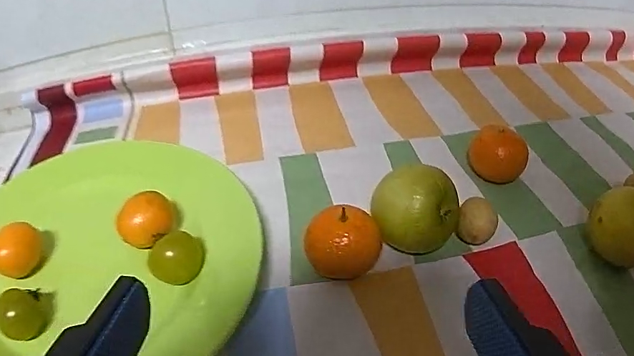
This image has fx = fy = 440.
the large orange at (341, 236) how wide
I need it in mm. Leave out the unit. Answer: 39
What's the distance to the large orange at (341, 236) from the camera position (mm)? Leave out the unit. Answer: 216
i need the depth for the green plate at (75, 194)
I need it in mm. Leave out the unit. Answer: 282
